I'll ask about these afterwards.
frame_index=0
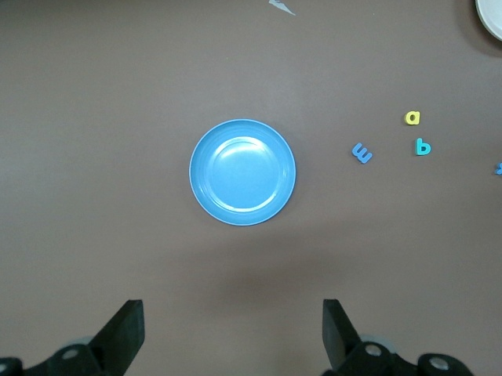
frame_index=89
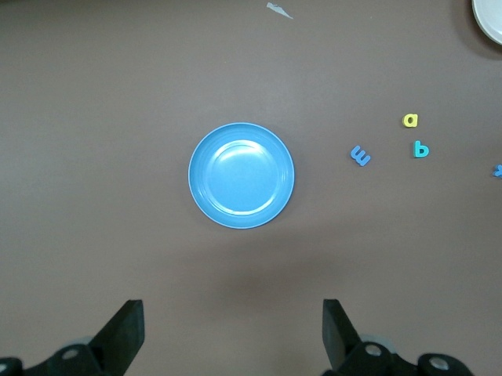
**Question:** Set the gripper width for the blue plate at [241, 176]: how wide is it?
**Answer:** 199 mm.

